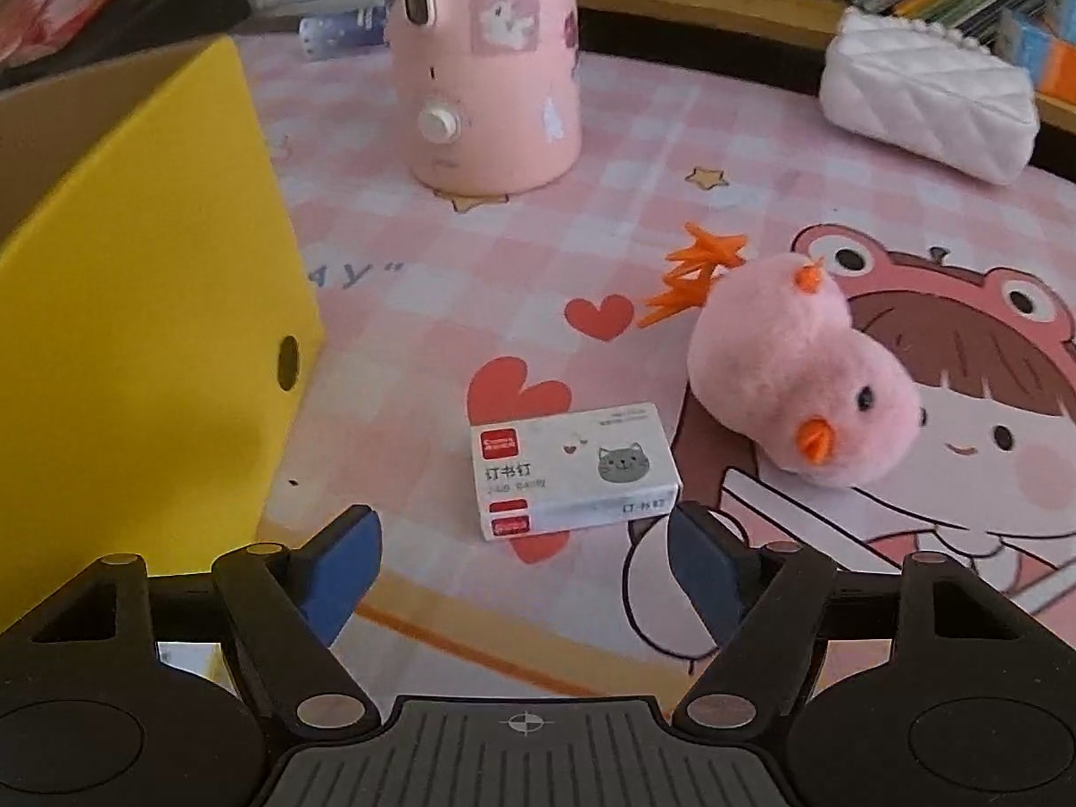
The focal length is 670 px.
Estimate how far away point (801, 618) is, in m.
0.076
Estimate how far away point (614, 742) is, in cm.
5.6
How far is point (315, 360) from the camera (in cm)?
22.6
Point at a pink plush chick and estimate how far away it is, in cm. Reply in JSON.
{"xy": [799, 389], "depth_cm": 16.3}
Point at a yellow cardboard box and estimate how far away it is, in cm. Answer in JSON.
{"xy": [54, 347], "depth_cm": 9.9}
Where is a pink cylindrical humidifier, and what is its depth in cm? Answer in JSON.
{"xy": [483, 8], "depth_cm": 22.9}
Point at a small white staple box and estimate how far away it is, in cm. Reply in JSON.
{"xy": [574, 470], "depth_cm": 17.6}
